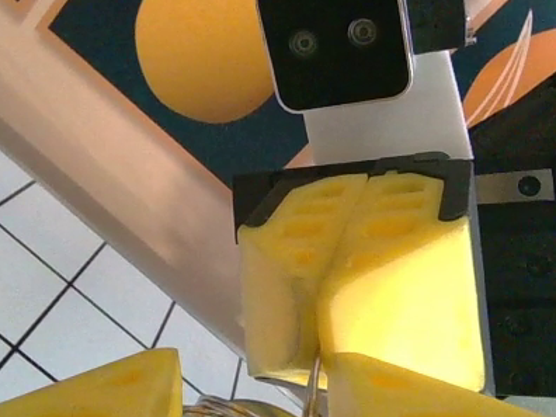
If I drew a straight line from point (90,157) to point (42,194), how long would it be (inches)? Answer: 4
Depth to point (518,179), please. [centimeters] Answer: 17
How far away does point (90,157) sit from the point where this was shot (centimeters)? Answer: 66
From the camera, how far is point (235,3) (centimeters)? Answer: 58
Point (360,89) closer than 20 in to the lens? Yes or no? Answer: yes
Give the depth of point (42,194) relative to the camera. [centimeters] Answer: 58
